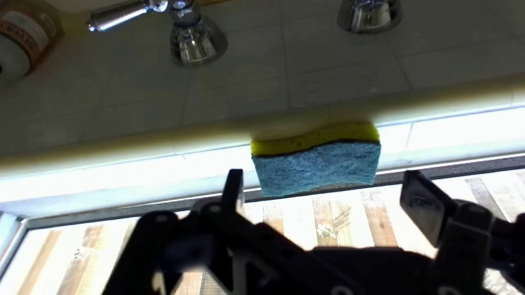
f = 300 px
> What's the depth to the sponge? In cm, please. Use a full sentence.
The sponge lies at roughly 27.5 centimetres from the camera.
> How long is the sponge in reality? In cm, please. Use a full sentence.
Taking its longest dimension, the sponge measures about 11.2 centimetres.
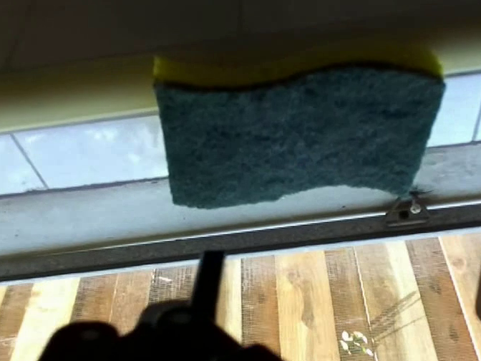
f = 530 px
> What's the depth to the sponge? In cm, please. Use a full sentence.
The sponge lies at roughly 22.8 centimetres from the camera.
